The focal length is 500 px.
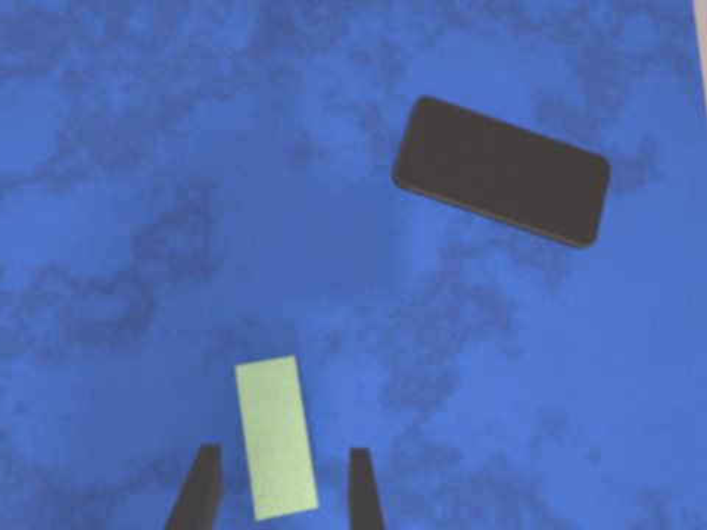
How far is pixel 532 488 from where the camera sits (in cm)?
32.5

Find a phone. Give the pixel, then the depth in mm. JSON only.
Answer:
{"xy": [503, 172], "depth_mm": 356}

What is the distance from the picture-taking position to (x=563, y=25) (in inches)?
15.60

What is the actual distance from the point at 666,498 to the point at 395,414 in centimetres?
18.7

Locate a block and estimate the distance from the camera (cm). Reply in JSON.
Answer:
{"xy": [276, 437], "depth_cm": 26.8}

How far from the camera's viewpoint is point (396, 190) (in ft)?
1.153

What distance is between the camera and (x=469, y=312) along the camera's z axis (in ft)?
1.121

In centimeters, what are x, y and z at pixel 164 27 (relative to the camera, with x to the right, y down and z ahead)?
(-13.7, -17.1, 35.2)

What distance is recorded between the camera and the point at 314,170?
34.6 centimetres

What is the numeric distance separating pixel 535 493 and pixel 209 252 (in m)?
0.262

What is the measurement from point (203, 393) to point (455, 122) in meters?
0.252

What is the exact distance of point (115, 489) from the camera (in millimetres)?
291

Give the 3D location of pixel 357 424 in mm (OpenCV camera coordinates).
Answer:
(2, 102, 317)

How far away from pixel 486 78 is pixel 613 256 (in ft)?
0.523

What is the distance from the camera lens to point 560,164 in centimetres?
36.3

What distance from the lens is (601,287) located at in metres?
0.358
